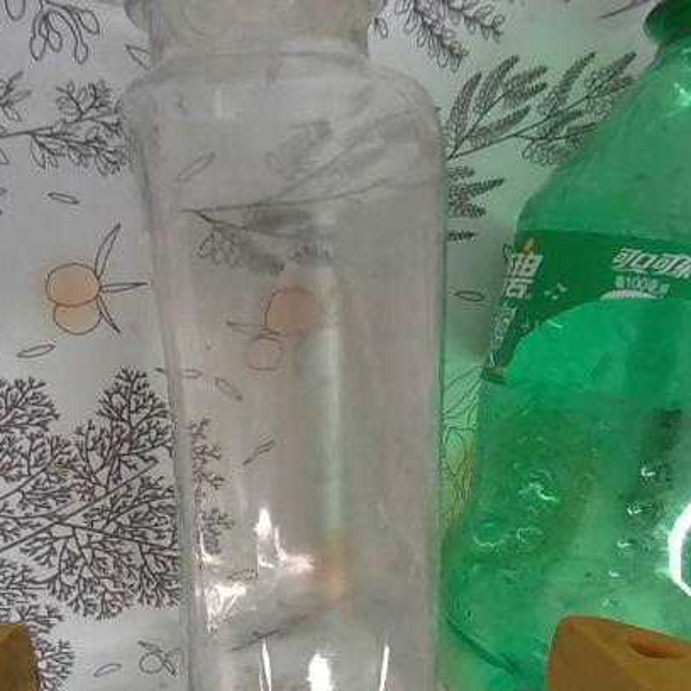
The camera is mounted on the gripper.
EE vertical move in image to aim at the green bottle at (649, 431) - up
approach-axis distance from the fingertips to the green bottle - 1.3 inches
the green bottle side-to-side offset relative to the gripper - 2.4 inches to the right
